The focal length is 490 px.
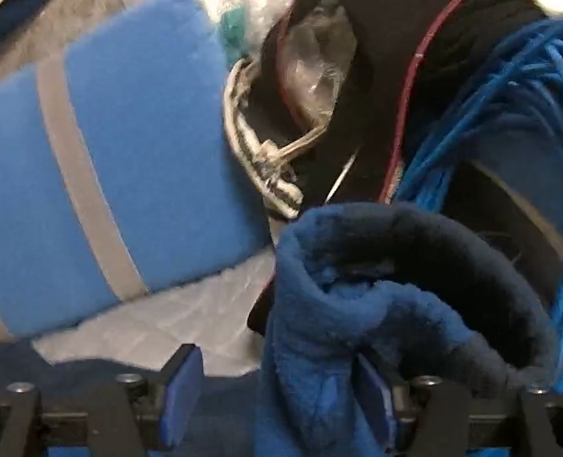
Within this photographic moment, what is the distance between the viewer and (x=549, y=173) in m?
0.234

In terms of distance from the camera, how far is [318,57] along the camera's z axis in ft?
1.442

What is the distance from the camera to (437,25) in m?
0.307

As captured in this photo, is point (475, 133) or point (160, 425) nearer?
point (160, 425)

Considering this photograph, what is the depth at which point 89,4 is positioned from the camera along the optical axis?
61.8cm

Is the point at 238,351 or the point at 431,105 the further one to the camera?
the point at 238,351

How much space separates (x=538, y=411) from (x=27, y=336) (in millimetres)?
650

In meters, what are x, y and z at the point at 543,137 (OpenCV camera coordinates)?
(0.141, -0.049, 0.236)

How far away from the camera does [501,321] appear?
127 mm

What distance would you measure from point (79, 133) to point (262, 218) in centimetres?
23.6

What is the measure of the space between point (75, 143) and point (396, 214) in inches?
19.56

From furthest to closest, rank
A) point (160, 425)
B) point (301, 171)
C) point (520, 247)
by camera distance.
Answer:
point (301, 171)
point (520, 247)
point (160, 425)

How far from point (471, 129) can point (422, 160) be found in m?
0.043

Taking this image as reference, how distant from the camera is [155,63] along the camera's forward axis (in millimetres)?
528

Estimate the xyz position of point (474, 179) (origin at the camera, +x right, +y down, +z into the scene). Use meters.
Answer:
(0.129, -0.033, 0.312)

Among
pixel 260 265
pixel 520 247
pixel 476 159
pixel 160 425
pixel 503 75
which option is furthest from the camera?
pixel 260 265

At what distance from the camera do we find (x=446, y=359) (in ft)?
0.386

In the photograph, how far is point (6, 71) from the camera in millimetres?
643

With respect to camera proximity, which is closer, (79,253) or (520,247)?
(520,247)

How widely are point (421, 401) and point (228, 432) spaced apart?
261mm

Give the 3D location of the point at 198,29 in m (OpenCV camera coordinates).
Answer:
(-0.096, -0.233, 0.540)

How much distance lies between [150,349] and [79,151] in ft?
0.814

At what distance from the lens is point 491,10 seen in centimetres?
28.3
